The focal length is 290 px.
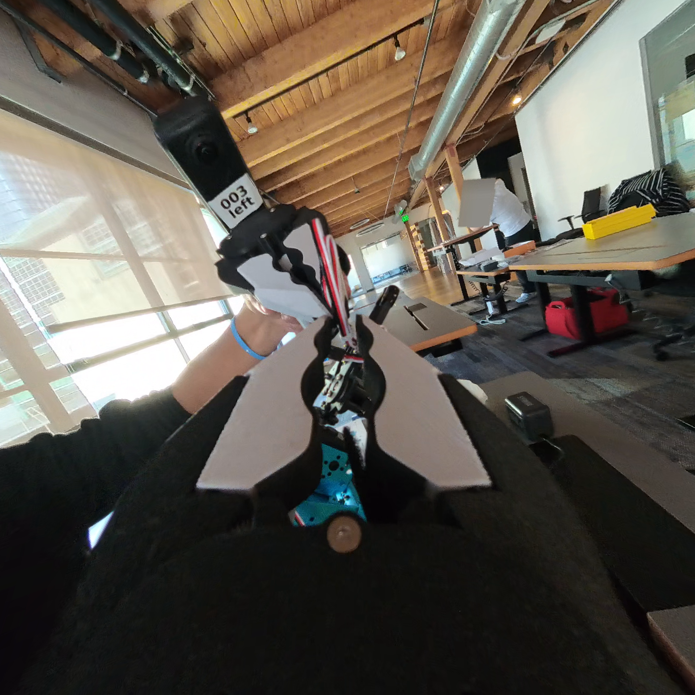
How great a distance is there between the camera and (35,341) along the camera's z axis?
1.615 m

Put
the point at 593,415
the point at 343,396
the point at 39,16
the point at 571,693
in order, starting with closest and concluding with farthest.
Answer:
1. the point at 571,693
2. the point at 343,396
3. the point at 593,415
4. the point at 39,16

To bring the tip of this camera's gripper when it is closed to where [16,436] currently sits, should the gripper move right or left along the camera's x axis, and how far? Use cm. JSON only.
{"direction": "left", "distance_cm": 164.6}

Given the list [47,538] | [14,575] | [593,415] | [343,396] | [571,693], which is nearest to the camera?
[571,693]

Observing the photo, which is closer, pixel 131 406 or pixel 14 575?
pixel 14 575

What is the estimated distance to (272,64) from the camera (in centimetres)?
292.2

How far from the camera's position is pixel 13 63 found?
1834 millimetres

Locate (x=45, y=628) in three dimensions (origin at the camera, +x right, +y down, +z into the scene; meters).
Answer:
(-0.302, 0.282, 0.292)

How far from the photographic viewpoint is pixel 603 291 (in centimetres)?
231.4

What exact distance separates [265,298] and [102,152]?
332.8 centimetres

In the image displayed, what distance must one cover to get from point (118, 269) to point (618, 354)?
3618 mm

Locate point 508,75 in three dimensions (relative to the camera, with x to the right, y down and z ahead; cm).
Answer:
(256.9, -434.7, 466.6)

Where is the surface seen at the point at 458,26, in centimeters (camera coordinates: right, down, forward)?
(134.5, -389.8, 354.6)

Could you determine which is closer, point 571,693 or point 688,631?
point 571,693

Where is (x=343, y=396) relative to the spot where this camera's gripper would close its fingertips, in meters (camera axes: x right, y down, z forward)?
(-0.002, 0.048, 0.046)

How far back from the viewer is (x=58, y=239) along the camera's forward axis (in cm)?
187.5

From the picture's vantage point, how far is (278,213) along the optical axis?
0.238 metres

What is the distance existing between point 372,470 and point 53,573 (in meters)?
0.456

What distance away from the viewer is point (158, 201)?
9.483 ft

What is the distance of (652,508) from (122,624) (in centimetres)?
52.1

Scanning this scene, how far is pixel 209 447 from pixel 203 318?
12.120ft

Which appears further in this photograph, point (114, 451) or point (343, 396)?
point (114, 451)

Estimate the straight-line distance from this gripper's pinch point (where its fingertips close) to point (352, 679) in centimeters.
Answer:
12.9

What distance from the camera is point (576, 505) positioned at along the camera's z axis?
1.251 feet

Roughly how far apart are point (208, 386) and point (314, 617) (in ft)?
1.330

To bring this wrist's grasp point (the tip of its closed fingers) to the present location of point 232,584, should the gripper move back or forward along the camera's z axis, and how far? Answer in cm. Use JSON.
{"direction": "back", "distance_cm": 10.7}

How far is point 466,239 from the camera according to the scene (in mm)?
3778
